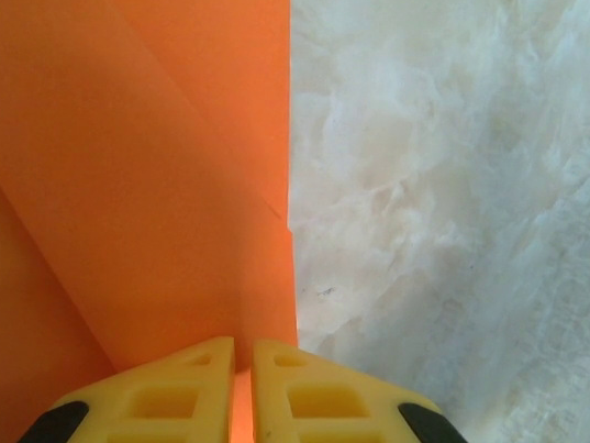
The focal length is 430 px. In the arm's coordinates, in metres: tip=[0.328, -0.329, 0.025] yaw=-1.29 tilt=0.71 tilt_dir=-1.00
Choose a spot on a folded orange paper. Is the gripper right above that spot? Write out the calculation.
Folded orange paper: at (115, 175)
Going straight down, the gripper lands at: (218, 339)
Offset right in the image ≈ -0.024 m
Offset up in the image ≈ 0.043 m
Image right, in the arm's axes = (cos(yaw), sin(yaw)) = (cos(-1.29), sin(-1.29)) = (0.277, -0.961)
Image up, in the arm's axes = (-sin(yaw), cos(yaw)) = (0.961, 0.277)
Move = offset right · image right + offset up · image up = -0.024 · (0.277, -0.961) + 0.043 · (0.961, 0.277) = (0.035, 0.035) m
Goal = tip + move = (0.328, -0.329) + (0.035, 0.035) = (0.363, -0.294) m
Length of the move = √(0.035² + 0.035²) = 0.049 m
Lined up (within 0.02 m)? 0.049 ≥ 0.02, so no
